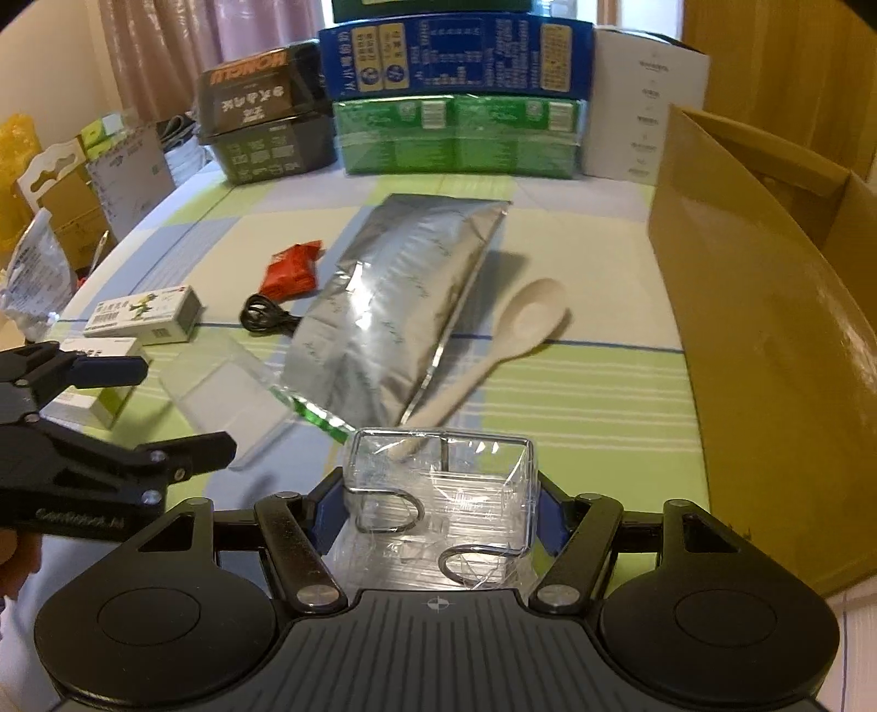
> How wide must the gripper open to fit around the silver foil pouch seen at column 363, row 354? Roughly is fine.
77 millimeters.
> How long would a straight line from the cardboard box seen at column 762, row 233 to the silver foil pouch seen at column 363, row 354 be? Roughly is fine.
208 millimeters.
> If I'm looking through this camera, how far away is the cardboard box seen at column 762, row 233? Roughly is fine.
131 millimeters.
